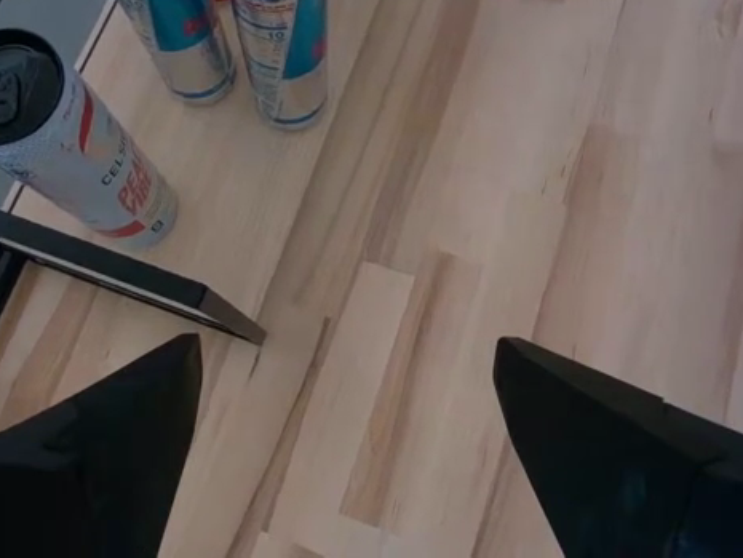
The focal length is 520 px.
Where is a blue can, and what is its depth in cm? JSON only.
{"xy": [299, 63], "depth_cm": 29.6}
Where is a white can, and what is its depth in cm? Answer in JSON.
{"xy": [21, 107], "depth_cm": 21.3}
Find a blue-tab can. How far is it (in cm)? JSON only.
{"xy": [171, 45], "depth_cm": 31.2}
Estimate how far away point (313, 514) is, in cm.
35.5
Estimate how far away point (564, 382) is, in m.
0.084
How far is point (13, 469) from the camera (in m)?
0.046
